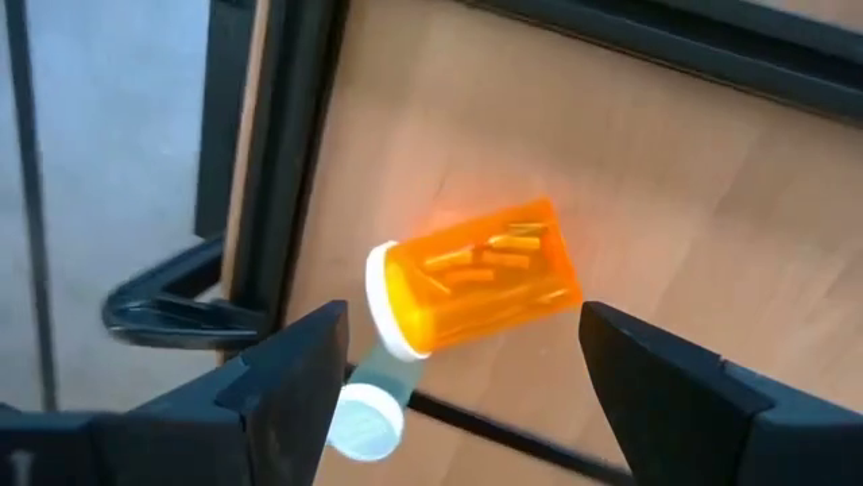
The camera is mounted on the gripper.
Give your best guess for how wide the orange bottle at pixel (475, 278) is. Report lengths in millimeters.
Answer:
45 millimeters
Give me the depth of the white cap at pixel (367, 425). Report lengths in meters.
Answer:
0.144 meters
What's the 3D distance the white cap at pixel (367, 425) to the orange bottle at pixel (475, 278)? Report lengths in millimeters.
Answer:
67 millimeters
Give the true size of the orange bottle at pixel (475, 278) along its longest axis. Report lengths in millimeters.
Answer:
76 millimeters
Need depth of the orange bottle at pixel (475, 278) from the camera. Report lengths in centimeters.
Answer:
17.3 centimeters
